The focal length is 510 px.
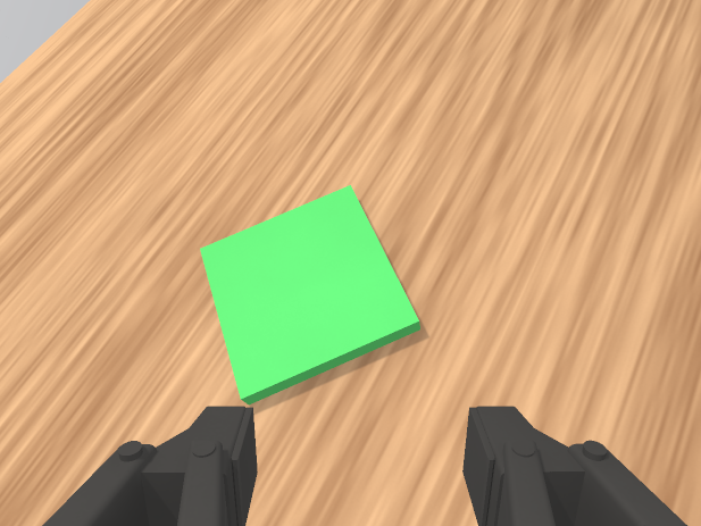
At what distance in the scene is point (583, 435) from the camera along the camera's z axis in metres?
0.167

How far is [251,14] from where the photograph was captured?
310mm

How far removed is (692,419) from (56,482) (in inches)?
8.77

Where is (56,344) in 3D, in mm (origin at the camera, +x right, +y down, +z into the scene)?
(-126, 35, 220)

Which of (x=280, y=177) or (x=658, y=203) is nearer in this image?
(x=658, y=203)

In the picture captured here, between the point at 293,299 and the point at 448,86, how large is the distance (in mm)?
134

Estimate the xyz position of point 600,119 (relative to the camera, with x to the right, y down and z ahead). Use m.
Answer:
(0.111, -0.064, 0.228)

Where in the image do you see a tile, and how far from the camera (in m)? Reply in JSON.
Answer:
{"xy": [305, 294], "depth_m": 0.201}

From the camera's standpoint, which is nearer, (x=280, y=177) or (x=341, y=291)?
(x=341, y=291)

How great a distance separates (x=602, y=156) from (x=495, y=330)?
0.093 m

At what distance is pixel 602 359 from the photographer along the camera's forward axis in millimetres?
178

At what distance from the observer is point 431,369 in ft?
0.612

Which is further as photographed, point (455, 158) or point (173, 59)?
point (173, 59)

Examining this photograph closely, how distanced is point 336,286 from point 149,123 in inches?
6.11

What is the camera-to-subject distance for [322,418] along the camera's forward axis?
0.607 ft

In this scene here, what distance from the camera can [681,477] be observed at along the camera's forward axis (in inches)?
6.18

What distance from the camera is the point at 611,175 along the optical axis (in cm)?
21.3

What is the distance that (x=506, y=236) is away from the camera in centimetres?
20.8
